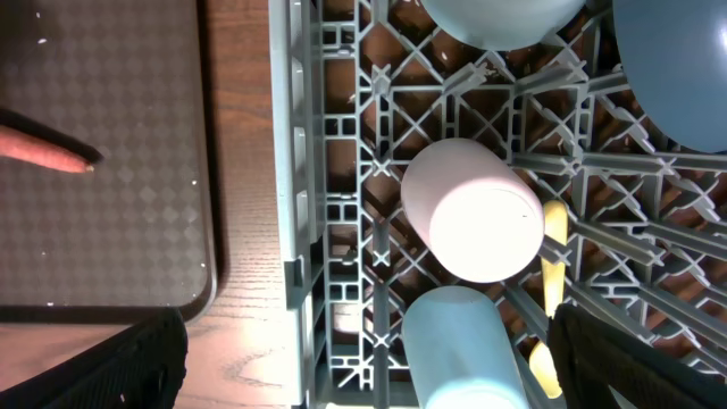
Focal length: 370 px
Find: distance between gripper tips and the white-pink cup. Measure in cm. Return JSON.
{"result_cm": 10.4}
